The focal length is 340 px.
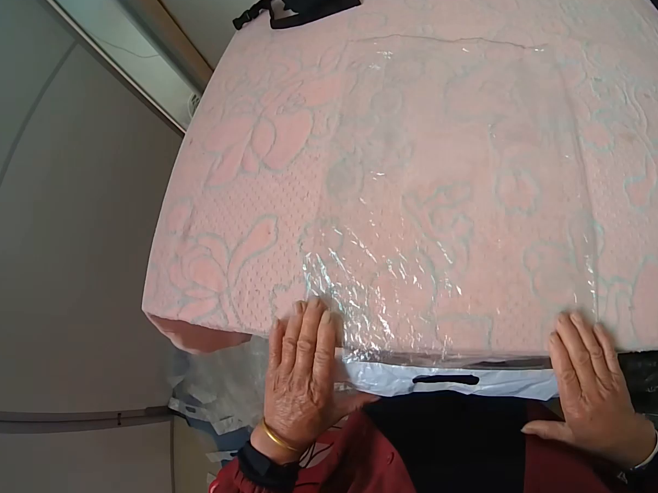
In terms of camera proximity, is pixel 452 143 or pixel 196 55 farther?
pixel 196 55

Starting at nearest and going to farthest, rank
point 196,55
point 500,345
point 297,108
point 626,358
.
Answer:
point 500,345 → point 297,108 → point 626,358 → point 196,55

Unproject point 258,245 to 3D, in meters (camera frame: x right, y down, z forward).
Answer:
(-0.083, -0.001, 0.385)

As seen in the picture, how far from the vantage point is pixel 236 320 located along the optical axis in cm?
36.5

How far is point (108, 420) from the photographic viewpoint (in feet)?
2.72

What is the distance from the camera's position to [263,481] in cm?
28.9

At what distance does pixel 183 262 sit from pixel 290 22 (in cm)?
44.1

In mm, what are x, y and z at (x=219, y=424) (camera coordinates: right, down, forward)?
(-378, 566, 944)

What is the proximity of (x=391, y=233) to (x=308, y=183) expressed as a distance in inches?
4.68

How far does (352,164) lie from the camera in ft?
1.24

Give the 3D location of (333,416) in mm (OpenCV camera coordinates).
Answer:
(0, 183, 331)

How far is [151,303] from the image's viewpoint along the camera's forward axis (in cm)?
41.1

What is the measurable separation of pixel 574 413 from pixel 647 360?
551mm

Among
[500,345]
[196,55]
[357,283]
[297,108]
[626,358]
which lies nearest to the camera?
[500,345]

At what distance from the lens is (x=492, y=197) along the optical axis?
0.32m

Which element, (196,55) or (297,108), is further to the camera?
(196,55)

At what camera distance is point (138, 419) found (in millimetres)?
948

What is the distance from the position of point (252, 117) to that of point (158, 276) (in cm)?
25.6

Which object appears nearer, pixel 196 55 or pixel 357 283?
pixel 357 283

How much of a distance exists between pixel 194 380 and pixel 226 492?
87.6 cm

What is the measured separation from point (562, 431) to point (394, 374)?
19.0 cm

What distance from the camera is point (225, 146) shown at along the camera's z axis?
450mm

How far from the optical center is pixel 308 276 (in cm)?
35.3
